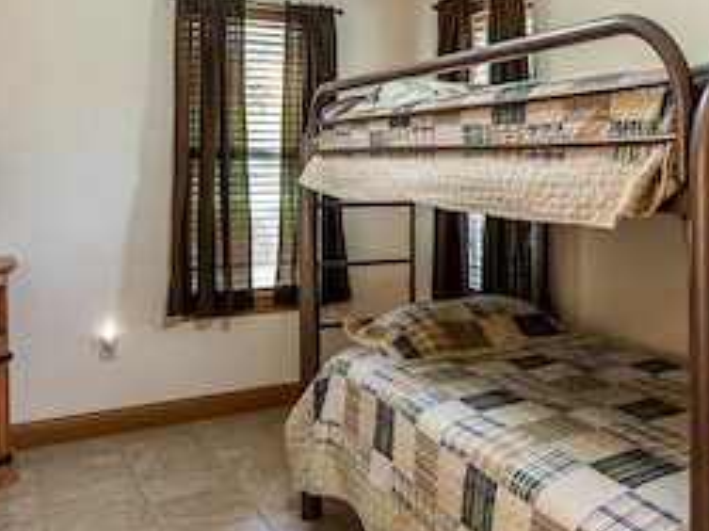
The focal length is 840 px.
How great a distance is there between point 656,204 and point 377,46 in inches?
139

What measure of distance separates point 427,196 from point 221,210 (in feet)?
7.35

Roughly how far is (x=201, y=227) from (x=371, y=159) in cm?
177

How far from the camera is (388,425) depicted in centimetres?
270

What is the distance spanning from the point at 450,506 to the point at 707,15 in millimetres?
1906

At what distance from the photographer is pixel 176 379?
452cm

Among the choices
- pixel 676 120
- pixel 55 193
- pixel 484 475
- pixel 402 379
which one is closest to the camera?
pixel 676 120

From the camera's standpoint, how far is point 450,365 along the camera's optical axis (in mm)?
3008

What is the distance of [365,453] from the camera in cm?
282

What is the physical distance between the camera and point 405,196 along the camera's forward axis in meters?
2.52

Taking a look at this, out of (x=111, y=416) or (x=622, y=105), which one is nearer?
(x=622, y=105)

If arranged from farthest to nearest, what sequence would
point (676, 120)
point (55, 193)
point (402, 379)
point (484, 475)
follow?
point (55, 193) > point (402, 379) > point (484, 475) > point (676, 120)

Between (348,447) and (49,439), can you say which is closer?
(348,447)

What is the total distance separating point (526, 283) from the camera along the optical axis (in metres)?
3.80

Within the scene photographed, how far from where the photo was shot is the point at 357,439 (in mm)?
2907

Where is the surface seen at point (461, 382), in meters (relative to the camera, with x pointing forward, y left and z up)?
(2.77, -0.37, -0.39)

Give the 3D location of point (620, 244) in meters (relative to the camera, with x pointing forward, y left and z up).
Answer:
(3.33, -1.10, 0.09)

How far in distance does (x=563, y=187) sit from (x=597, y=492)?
68 centimetres

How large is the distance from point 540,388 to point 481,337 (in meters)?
0.58

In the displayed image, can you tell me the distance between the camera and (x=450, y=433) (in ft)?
7.71

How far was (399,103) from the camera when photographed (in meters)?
2.69

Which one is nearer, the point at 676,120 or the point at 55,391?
the point at 676,120

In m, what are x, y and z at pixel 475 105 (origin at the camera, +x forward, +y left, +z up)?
(2.16, -0.32, 0.41)
